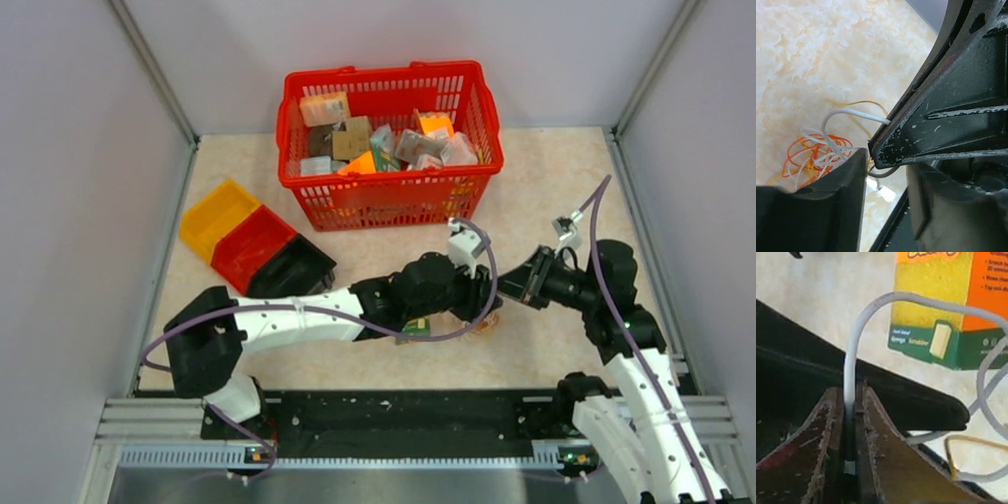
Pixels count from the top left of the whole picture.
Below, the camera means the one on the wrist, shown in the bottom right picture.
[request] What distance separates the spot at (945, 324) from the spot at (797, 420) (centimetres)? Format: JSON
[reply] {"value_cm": 14}
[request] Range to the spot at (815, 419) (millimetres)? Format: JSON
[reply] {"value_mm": 113}
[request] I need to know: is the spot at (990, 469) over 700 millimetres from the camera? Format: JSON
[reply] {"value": false}
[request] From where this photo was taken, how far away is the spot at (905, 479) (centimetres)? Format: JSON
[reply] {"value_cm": 8}
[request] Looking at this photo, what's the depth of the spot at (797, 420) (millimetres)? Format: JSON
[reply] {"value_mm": 203}
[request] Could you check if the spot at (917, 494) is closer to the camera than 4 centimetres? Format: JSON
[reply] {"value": false}
